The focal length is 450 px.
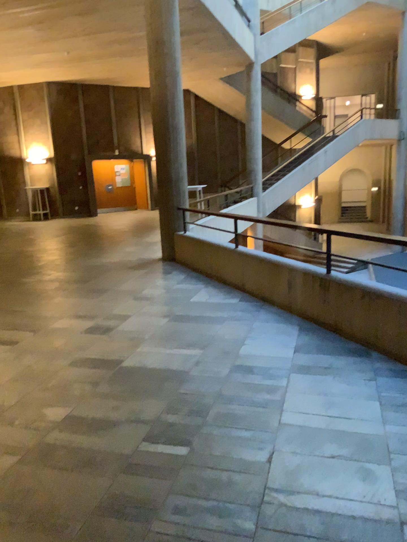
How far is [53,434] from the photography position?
2.73 m

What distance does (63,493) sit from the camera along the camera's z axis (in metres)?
2.22

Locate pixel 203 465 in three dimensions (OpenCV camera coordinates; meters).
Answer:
(0.00, 1.06, 2.38)

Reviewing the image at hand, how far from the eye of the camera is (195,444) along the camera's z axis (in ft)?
8.42

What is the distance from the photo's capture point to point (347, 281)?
4.00 meters

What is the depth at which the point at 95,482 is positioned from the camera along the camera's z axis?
229 centimetres

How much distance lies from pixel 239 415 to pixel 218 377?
1.85 ft

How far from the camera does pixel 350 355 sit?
3654mm

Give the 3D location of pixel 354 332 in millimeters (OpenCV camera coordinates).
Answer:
(1321, 588, 3928)

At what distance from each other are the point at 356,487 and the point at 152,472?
40.0 inches

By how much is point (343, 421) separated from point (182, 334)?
6.37 ft

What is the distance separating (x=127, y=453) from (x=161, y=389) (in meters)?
0.76

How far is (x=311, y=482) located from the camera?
7.27 ft

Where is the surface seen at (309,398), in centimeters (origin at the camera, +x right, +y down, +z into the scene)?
(72, 89, 301)

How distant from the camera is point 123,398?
124 inches

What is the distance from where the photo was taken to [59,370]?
3621 millimetres

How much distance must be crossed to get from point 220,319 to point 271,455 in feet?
7.62

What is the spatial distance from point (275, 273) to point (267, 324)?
71cm
